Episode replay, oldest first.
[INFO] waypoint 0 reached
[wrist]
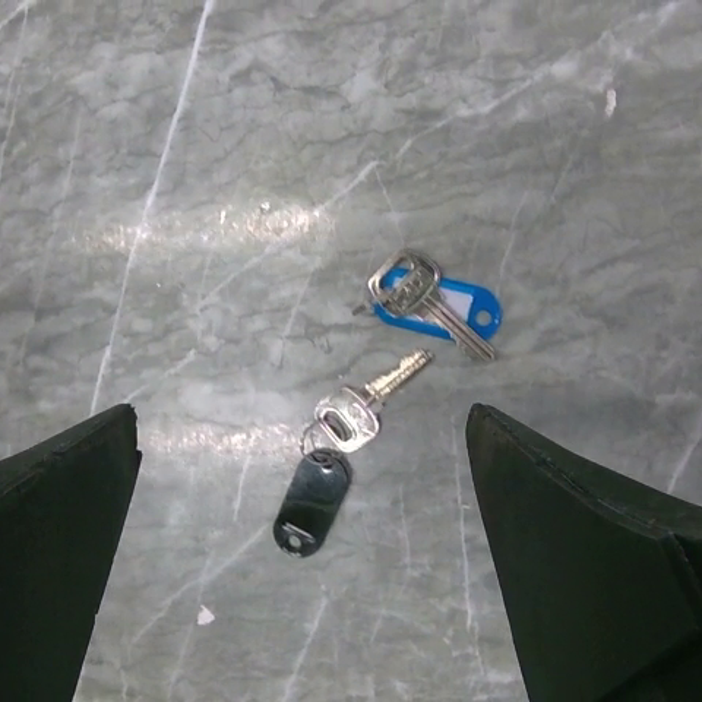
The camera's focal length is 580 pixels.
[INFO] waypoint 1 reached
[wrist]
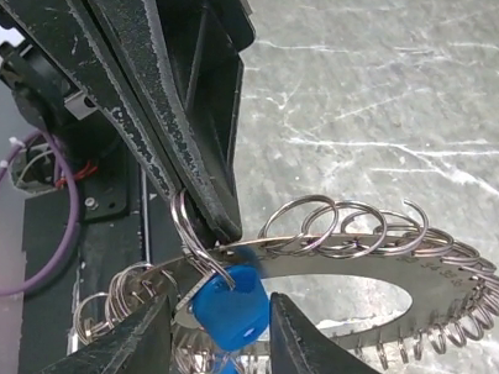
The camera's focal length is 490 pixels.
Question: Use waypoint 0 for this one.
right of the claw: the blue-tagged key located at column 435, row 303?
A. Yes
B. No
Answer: A. Yes

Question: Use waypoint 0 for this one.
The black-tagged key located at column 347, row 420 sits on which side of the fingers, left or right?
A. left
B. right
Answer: B. right

